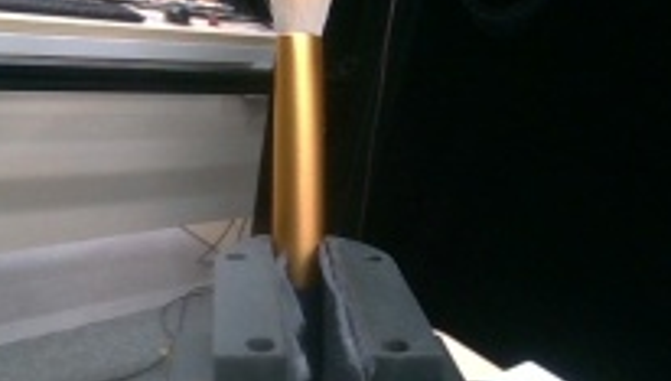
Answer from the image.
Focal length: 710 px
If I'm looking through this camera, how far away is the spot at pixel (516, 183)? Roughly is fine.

1.4 m

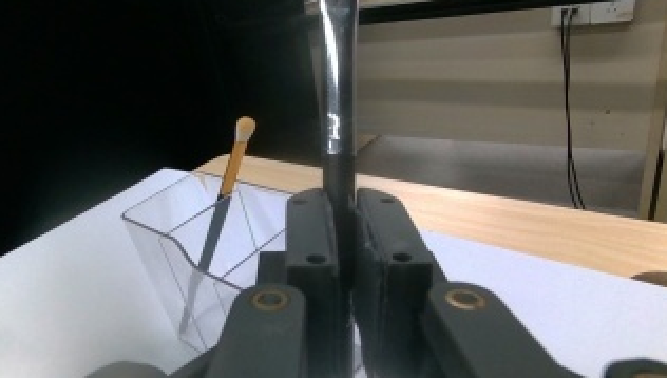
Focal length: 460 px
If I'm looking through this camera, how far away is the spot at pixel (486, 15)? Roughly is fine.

1.3 m

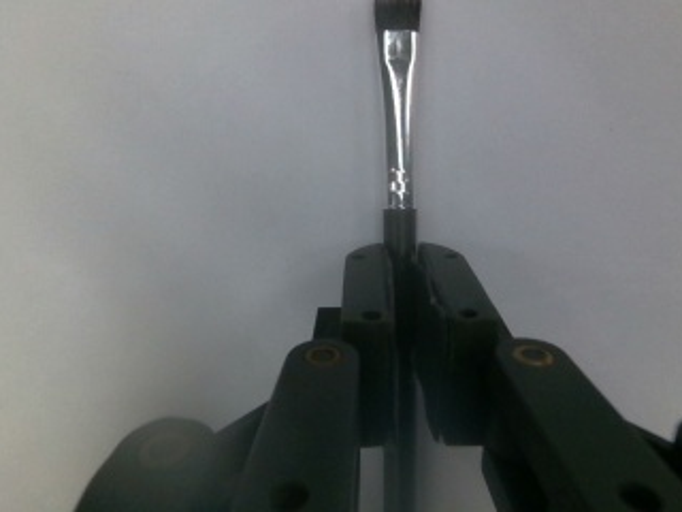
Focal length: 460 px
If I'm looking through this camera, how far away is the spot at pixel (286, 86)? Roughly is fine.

0.1 m

